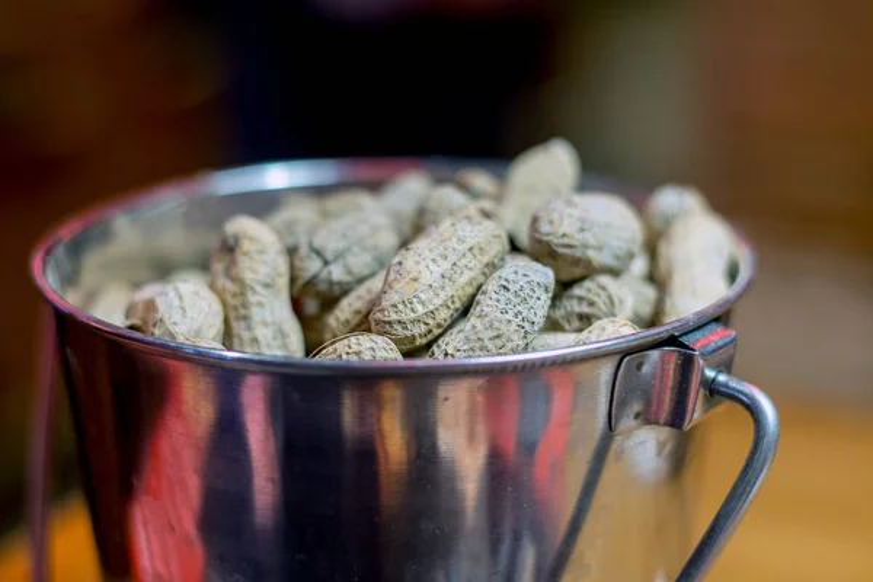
**Estimate the true distance between the peanut at <255, 290> and the textured peanut shell at <437, 280>. I need it in cm. Digits only.**
4.3

**Can I get the width of the textured peanut shell at <437, 280>, in cm? Digits only.**
1.8

**How much jaw opening does the peanut at <255, 290> require, in cm? Digits only.**
1.6

**Compute the depth of the peanut at <255, 290> in camera coordinates. I need it in cm. Digits only.**
29.7

**distance camera the textured peanut shell at <437, 280>
I need it in cm. Digits only.**
28.3

